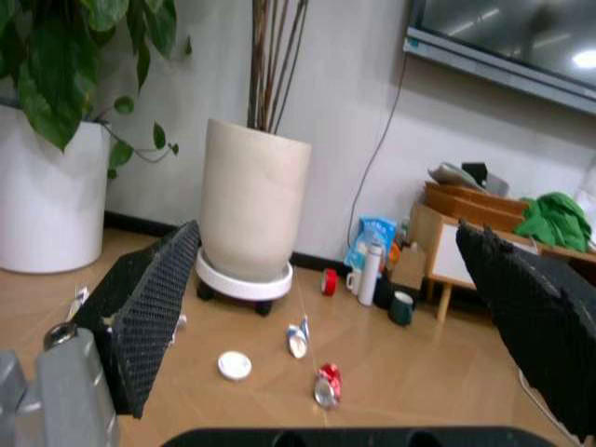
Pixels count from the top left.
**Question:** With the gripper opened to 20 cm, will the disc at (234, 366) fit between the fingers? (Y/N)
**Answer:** Y

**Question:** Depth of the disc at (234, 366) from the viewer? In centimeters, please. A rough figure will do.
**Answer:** Estimated at 84 cm.

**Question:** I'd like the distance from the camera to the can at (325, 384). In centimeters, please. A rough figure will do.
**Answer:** Maybe 82 cm.

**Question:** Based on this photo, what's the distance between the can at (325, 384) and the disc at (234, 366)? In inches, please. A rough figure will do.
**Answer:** ~10 in

